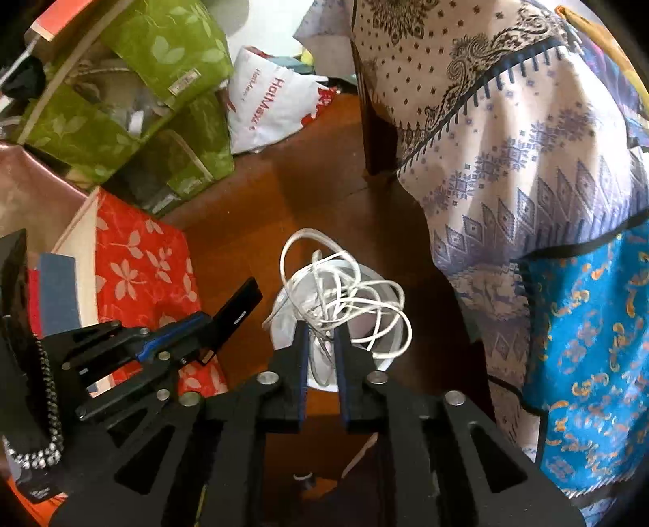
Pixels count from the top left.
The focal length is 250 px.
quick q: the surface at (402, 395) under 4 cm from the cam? nope
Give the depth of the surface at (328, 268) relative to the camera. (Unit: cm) Roughly 35.3 cm.
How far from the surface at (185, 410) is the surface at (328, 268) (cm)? I'd say 30.3 cm.
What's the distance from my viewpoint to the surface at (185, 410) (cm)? About 5.8 cm from the camera.
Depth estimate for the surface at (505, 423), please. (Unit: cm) It's about 14.4 cm away.
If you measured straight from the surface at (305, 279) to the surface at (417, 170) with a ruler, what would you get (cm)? The distance is about 23.6 cm.
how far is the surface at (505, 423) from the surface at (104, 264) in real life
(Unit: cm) 59.2 cm
